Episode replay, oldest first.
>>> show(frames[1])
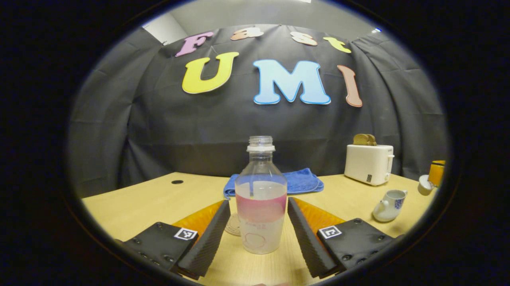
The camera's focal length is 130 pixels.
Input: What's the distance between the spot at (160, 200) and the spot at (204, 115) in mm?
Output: 479
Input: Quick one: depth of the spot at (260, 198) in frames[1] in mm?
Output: 116
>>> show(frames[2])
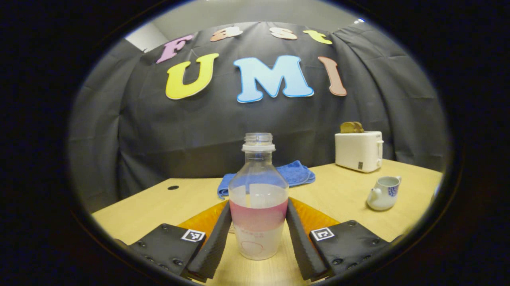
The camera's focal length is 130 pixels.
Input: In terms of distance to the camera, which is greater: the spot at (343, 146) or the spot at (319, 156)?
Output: spot at (319, 156)
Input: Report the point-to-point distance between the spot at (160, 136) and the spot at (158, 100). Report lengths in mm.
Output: 253
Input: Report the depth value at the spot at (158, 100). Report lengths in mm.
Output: 553
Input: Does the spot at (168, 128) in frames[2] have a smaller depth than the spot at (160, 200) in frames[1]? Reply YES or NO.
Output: NO
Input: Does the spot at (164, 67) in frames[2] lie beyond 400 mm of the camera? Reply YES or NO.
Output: YES
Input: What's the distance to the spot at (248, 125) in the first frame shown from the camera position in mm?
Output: 581
